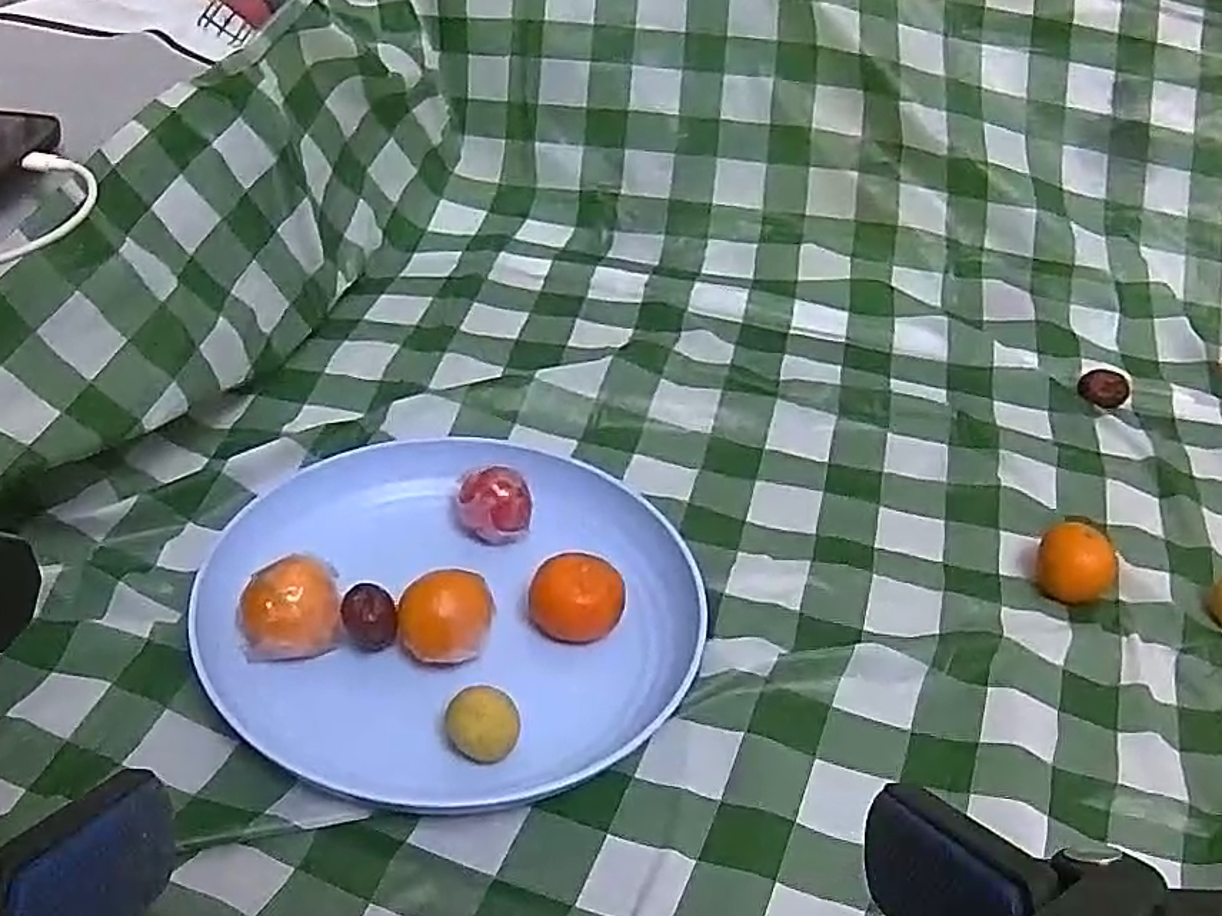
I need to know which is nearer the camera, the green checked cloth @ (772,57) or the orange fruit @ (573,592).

the orange fruit

